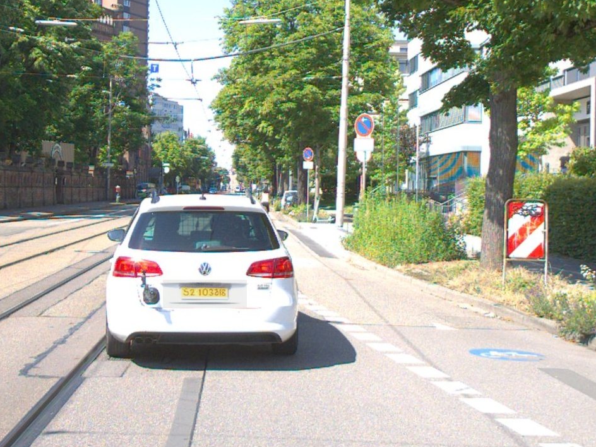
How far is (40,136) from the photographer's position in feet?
238

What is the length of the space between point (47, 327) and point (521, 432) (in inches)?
230

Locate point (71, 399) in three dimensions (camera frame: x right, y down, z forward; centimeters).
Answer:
(-164, 122, 730)

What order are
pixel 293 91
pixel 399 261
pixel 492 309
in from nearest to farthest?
1. pixel 492 309
2. pixel 399 261
3. pixel 293 91

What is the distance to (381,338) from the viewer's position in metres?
10.9

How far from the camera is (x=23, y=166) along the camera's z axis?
63.2 meters

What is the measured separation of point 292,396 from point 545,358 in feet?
11.2

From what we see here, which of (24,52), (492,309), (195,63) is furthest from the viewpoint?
(24,52)

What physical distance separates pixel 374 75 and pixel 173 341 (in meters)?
45.8

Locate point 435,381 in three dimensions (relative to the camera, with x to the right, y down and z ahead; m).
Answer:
(1.11, 1.22, 8.47)

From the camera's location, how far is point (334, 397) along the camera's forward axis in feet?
25.4

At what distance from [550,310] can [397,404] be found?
16.7 feet

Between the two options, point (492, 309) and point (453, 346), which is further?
point (492, 309)

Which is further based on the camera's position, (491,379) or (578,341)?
(578,341)

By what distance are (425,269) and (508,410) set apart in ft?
37.3

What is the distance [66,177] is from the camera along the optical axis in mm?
72595

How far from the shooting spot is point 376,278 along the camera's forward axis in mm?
19034

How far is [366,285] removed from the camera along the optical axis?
56.9 ft

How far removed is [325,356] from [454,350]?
1.53m

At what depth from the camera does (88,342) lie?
1022 cm

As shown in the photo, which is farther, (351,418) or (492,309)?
(492,309)

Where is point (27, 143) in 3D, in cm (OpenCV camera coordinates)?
(-1969, -555, 7270)

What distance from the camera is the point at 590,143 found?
119 ft
